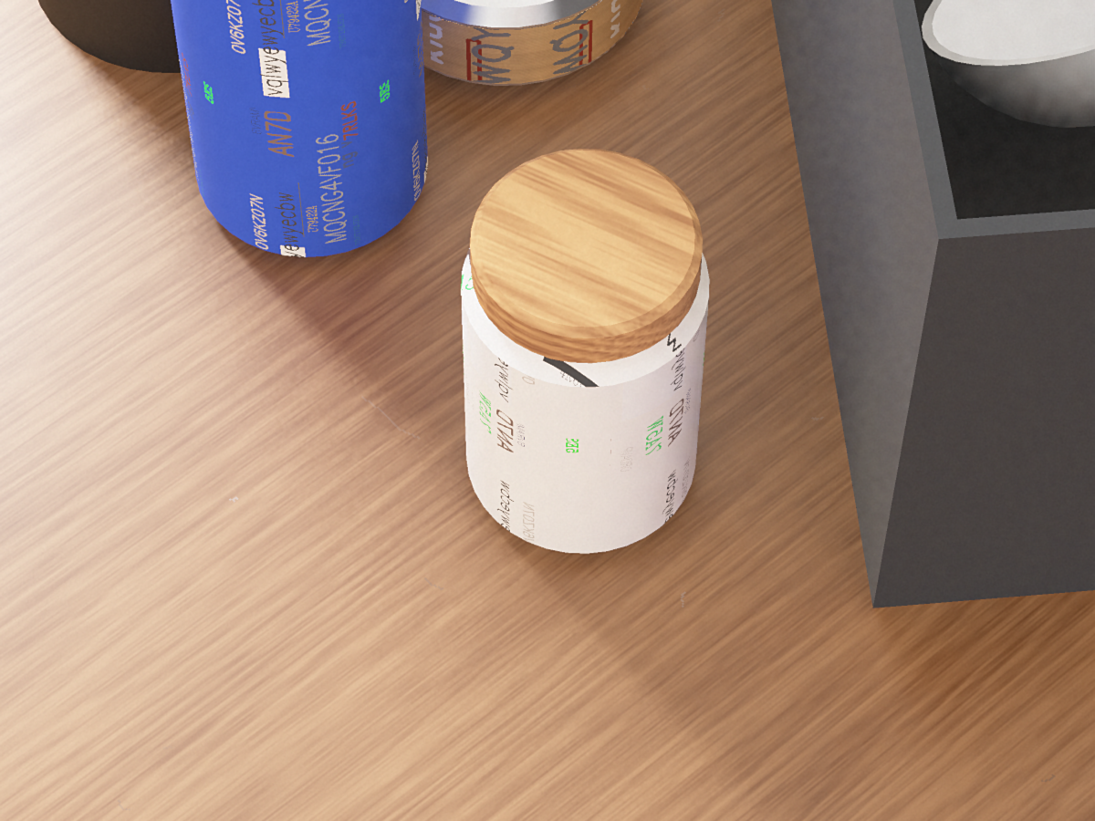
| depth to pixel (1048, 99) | 88.6 cm |
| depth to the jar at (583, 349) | 81.2 cm |
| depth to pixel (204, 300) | 94.2 cm |
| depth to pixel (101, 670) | 87.8 cm |
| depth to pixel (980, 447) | 82.4 cm |
